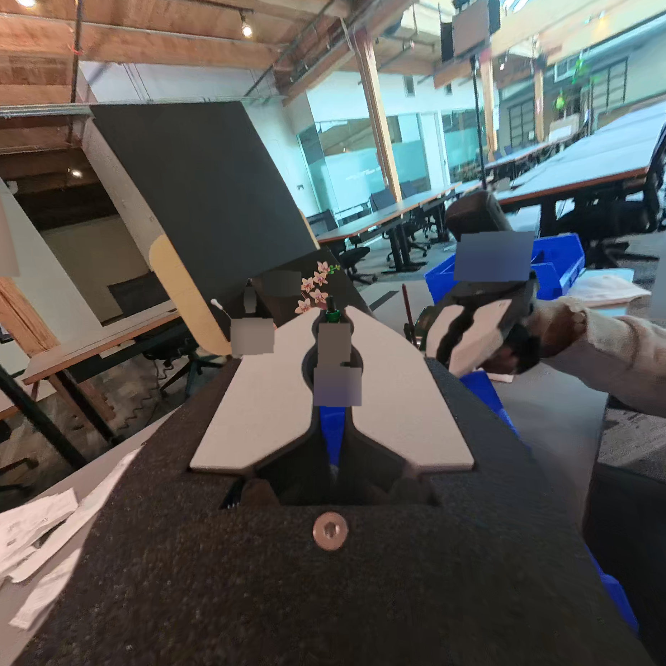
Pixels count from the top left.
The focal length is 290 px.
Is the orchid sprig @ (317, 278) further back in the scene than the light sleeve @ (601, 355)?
Yes
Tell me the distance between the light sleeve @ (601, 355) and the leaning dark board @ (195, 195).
They're about 636 mm apart.
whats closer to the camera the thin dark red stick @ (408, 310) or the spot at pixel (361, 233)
That's the thin dark red stick @ (408, 310).
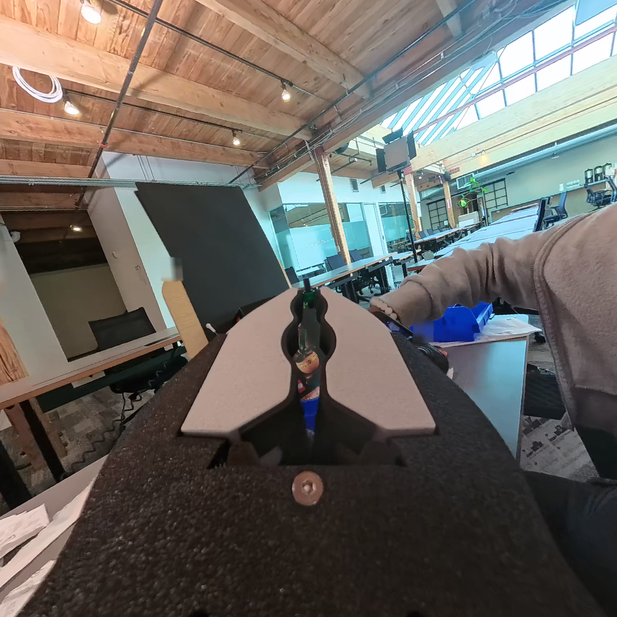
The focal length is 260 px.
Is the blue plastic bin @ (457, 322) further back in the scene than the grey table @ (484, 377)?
Yes
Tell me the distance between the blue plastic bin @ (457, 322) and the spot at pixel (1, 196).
They're about 6838 mm apart.
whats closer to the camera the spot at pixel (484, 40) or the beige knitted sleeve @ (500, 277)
That's the beige knitted sleeve @ (500, 277).
